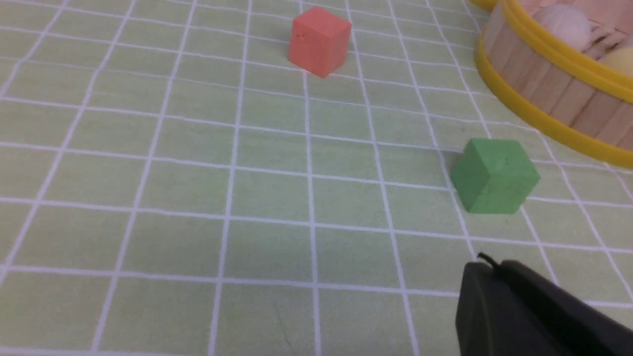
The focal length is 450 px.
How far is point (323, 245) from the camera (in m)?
0.251
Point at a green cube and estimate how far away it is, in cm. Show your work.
Pixel: (495, 177)
Edge pixels: (494, 214), (496, 139)
Size in pixels = √((496 - 494)² + (214 - 139)²) = 75 px
Actual size ≈ 4.9 cm
Depth = focal length × actual size / size in pixels = 450 × 4.9 / 75 = 29.4 cm
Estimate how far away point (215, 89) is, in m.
0.330
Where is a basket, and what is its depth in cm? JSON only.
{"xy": [570, 97], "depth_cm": 34.2}
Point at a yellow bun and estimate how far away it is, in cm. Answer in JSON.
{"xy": [618, 60], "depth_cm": 37.7}
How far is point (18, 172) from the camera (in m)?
0.242
